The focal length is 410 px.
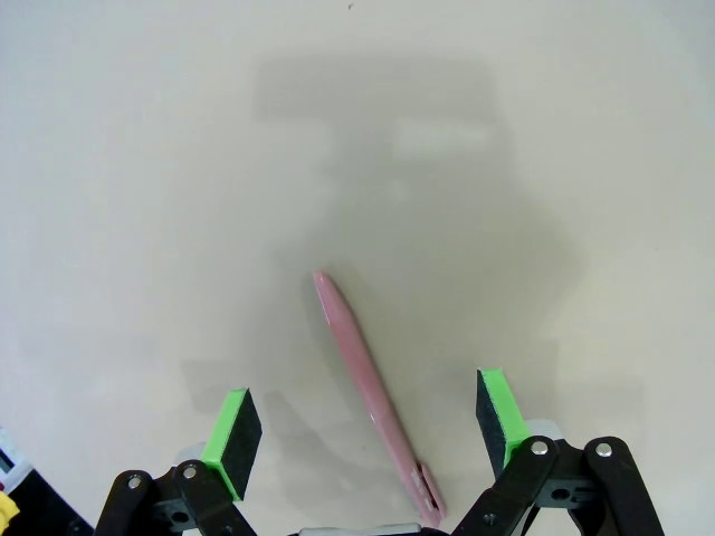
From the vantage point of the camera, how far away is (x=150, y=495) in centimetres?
8.5

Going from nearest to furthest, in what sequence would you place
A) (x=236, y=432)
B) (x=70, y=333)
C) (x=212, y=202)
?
1. (x=236, y=432)
2. (x=212, y=202)
3. (x=70, y=333)

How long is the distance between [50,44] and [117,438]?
0.688ft

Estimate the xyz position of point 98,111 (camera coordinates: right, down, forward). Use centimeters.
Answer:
(-10.8, -6.9, 13.3)

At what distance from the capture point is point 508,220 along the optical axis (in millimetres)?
134

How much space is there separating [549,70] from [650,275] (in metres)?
0.089

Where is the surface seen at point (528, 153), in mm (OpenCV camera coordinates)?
(57, -42, 126)

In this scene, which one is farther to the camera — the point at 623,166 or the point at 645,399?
the point at 645,399

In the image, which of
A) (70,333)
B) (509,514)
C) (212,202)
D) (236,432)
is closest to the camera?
(509,514)

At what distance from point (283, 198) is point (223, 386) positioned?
0.088 meters

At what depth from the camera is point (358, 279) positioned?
0.146 metres

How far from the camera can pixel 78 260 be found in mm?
156

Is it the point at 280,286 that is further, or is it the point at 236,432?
the point at 280,286

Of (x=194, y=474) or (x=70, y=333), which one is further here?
(x=70, y=333)

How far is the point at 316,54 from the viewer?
12.2 cm

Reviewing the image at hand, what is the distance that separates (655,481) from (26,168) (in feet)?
1.233

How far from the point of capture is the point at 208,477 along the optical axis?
0.304 feet

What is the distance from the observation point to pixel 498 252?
0.138 m

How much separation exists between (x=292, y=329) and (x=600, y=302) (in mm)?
122

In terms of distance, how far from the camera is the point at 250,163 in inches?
5.35

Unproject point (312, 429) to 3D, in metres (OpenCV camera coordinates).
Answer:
(-0.022, 0.067, 0.170)

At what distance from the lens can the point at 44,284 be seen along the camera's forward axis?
0.162 meters
